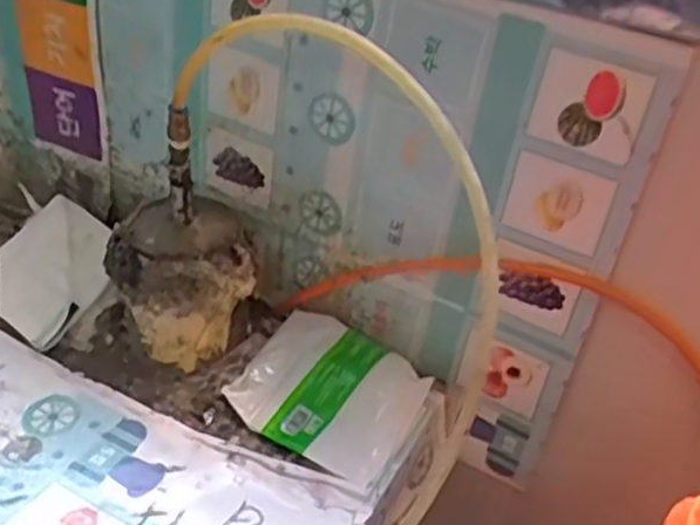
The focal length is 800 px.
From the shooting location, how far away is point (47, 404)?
60.1 cm

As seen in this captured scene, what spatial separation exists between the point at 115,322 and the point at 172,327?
3.17 inches

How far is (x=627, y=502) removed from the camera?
66.1 cm

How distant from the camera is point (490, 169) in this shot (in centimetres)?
55.5

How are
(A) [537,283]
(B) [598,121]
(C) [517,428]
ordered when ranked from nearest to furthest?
(B) [598,121] < (A) [537,283] < (C) [517,428]

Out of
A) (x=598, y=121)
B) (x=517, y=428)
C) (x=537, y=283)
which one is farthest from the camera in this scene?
(x=517, y=428)

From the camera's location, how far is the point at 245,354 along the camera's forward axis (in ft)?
2.139

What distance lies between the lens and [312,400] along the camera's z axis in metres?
0.611

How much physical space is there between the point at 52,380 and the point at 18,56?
320mm

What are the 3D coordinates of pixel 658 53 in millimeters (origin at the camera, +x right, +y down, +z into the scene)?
(186, -126, 483)

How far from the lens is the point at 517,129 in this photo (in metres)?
0.526

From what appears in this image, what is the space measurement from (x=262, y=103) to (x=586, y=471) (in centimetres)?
39.8

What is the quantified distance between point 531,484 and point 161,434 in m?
0.313

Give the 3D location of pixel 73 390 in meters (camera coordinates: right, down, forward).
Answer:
(-0.212, 0.098, 0.617)

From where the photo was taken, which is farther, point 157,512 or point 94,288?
point 94,288

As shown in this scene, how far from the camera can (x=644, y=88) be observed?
0.502 meters

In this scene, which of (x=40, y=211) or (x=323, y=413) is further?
(x=40, y=211)

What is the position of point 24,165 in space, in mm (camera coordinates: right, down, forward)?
(-328, -97, 810)

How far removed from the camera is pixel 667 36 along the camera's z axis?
48.2 cm

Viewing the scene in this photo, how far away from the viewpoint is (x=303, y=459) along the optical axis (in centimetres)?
57.3

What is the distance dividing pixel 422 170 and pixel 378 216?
0.211 ft

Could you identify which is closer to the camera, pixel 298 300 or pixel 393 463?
pixel 393 463

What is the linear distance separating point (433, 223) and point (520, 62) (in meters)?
0.145
